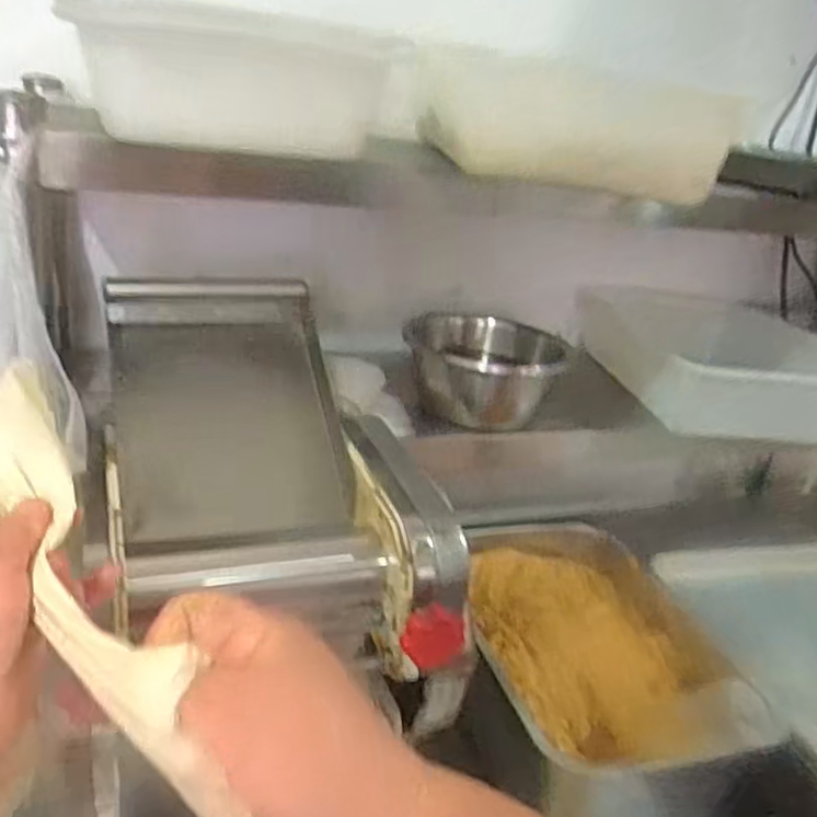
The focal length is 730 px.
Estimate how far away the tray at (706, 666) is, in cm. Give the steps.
Endpoints: (479, 527), (688, 763)
True size ~ 33.0 cm
Size in the image = sqrt((688 - 479)**2 + (763 - 527)**2) = 315 px
Distance = focal length * true size / size in the image = 730 * 33.0 / 315 = 76.5 cm
